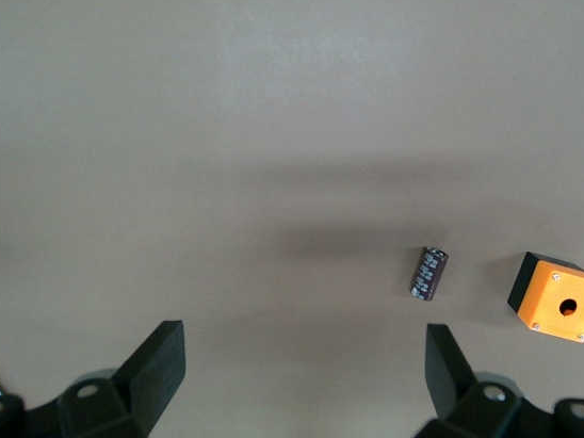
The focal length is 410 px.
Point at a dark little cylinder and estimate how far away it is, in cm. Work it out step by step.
Position in the image: (426, 273)
Opposite edges: (418, 299), (437, 249)
Size in pixels = √((437 - 418)² + (299 - 249)²) = 53 px
Physical size ≈ 6.6 cm
Distance from the camera = focal length × physical size / size in pixels = 410 × 6.6 / 53 = 51.1 cm
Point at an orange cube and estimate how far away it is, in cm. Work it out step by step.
Position in the image: (562, 295)
Opposite edges: (540, 332), (570, 263)
Size in pixels = √((570 - 540)² + (332 - 263)²) = 75 px
Physical size ≈ 9.2 cm
Distance from the camera = focal length × physical size / size in pixels = 410 × 9.2 / 75 = 50.3 cm
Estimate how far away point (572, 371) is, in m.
0.563
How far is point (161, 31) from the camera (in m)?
0.471
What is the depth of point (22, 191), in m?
0.505
